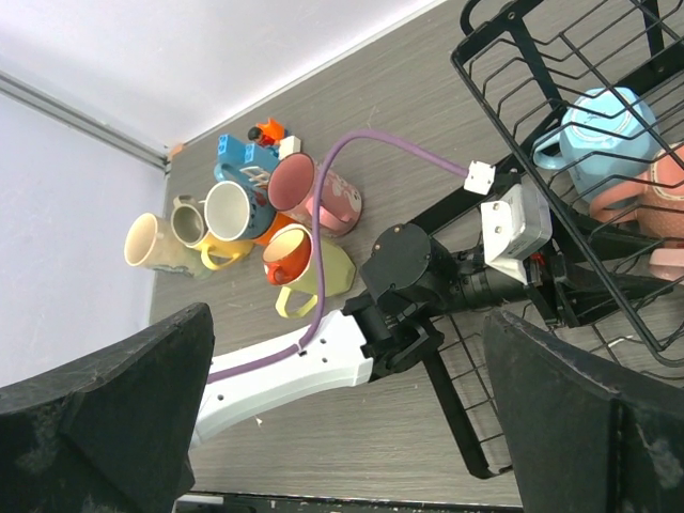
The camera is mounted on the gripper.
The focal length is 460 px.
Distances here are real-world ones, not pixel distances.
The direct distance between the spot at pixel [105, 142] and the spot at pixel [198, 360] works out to 107.0 cm.
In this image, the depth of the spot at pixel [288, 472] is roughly 63.7 cm.
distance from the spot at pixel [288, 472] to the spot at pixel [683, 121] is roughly 63.2 cm
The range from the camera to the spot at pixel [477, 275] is 38.7 cm.
